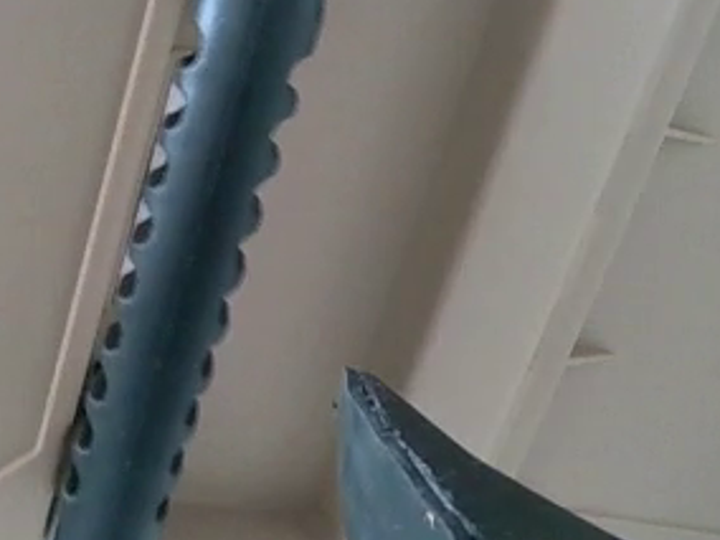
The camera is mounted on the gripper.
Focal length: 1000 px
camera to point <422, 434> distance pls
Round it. Roughly 5 in.
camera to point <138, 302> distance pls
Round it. Roughly 7 in.
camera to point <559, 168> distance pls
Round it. Roughly 10 in.
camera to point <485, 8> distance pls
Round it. Roughly 9 in.
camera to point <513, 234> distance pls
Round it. Roughly 10 in.
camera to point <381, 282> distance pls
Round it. Roughly 10 in.
